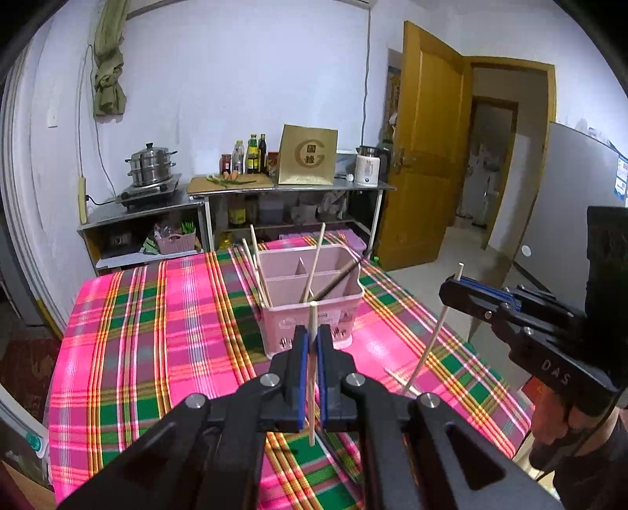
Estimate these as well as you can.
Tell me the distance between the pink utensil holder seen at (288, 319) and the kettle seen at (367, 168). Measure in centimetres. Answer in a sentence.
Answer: The distance separating the pink utensil holder seen at (288, 319) and the kettle seen at (367, 168) is roughly 120.0 centimetres.
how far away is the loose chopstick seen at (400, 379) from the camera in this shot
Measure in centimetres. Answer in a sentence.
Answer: From the lens, the loose chopstick seen at (400, 379) is about 32.8 centimetres away.
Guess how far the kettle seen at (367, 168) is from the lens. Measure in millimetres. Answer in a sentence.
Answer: The distance between the lens and the kettle seen at (367, 168) is 1268 millimetres.
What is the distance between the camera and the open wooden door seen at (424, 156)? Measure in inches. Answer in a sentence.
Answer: The distance from the camera to the open wooden door seen at (424, 156) is 56.6 inches.
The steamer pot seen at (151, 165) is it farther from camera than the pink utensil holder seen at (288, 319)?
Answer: Yes.
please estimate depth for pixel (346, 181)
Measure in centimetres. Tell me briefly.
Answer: Measured from the camera, pixel (346, 181) is 138.3 centimetres away.
